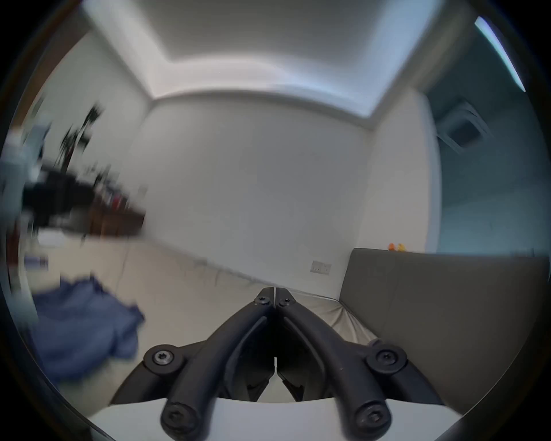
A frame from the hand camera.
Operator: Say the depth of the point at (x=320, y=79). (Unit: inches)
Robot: 49.8in
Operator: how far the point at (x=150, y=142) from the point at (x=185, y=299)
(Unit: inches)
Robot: 89.7in
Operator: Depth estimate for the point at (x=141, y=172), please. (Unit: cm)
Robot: 165.7cm
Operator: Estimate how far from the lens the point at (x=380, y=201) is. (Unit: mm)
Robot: 1129mm
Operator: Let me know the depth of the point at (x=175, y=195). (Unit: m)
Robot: 1.569m
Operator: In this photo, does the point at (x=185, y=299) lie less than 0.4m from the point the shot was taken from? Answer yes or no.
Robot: no
